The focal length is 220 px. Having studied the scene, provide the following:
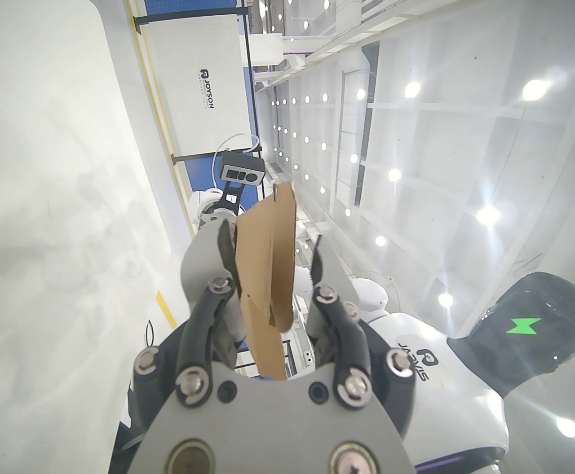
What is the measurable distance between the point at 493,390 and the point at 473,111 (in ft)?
13.744

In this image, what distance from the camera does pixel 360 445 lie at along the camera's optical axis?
0.152ft

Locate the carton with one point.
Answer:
(265, 269)

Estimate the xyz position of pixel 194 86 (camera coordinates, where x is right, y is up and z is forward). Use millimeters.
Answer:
(-932, 1804, 2428)

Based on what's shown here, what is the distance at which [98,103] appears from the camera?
0.368 m

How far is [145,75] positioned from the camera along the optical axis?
225.7 cm

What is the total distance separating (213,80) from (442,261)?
463.4 cm

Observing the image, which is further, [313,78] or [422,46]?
[313,78]

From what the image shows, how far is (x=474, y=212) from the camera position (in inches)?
127.81

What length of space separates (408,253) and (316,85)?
17.747ft

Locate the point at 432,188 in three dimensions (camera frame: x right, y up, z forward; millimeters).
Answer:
(2826, 942, 3732)

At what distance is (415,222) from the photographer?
422.3cm

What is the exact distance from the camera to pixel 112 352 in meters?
0.333

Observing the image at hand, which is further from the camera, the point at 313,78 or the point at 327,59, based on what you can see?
the point at 313,78

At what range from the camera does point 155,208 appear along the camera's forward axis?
0.594m

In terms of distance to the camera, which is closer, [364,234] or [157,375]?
[157,375]

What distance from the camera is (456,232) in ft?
11.750

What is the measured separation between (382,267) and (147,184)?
5.604 meters
